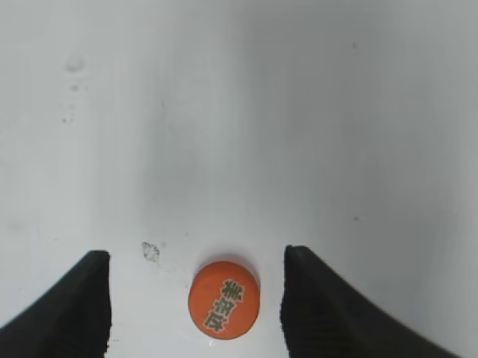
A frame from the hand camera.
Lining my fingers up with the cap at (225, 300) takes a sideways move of 0.011 meters right.
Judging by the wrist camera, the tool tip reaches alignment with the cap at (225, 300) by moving down.
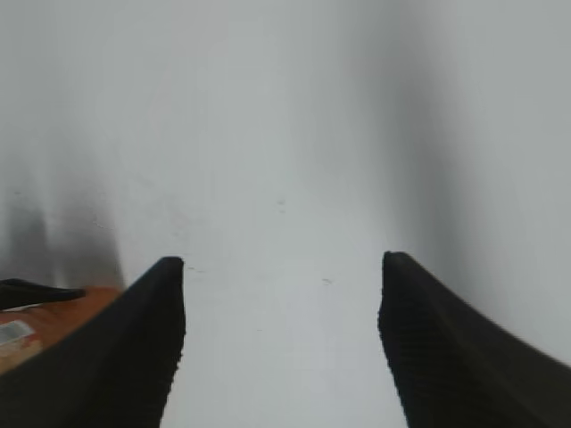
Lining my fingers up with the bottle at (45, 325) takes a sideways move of 0.181 meters left.
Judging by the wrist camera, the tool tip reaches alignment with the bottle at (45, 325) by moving down.
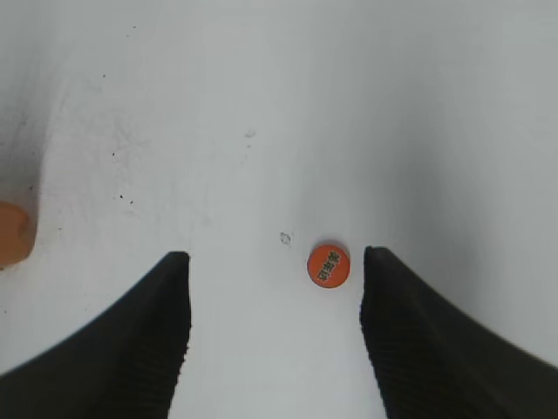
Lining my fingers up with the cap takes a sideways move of 0.036 meters right.
